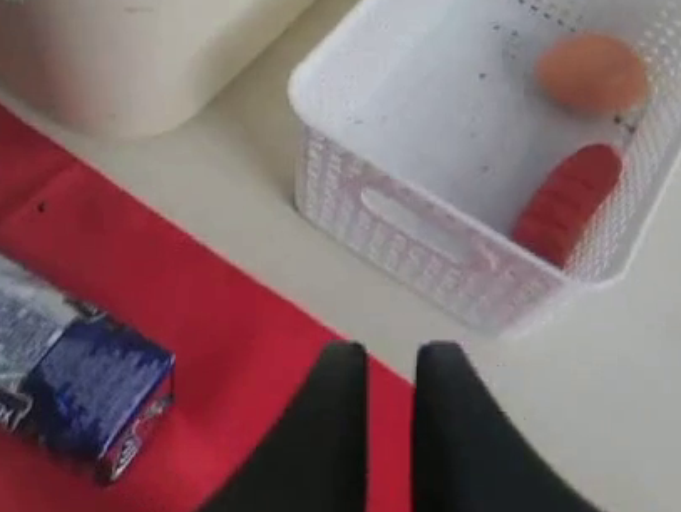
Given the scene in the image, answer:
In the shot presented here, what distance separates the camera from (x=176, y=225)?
377 mm

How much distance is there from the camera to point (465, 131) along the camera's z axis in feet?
1.379

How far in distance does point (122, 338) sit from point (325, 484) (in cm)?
23.4

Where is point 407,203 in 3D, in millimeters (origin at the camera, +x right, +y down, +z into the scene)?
(26, -20, 314)

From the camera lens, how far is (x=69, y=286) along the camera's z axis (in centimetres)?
35.5

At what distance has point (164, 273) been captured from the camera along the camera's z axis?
0.364 metres

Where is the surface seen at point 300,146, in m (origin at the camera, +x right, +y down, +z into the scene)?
(-0.016, -0.044, 0.330)

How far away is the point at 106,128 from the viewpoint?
0.379m

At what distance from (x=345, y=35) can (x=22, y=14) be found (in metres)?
0.124

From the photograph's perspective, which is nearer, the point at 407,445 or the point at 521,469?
the point at 521,469

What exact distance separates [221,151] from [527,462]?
328mm

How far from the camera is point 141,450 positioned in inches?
13.07

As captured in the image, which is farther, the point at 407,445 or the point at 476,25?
the point at 476,25

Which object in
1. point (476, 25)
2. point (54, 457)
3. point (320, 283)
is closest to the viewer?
point (54, 457)

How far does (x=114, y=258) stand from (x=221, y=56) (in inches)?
4.04

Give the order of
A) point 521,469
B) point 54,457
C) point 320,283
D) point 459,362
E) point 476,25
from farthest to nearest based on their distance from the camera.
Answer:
point 476,25
point 320,283
point 54,457
point 459,362
point 521,469

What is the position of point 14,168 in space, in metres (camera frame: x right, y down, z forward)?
(-0.144, -0.040, 0.374)

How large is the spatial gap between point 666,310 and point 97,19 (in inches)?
11.24

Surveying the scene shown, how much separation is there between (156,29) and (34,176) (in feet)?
0.327

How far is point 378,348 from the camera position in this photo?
365 millimetres

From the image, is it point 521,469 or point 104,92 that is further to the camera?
point 104,92

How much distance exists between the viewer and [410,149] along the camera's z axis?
1.348 ft

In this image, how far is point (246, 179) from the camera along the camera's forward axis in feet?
1.288
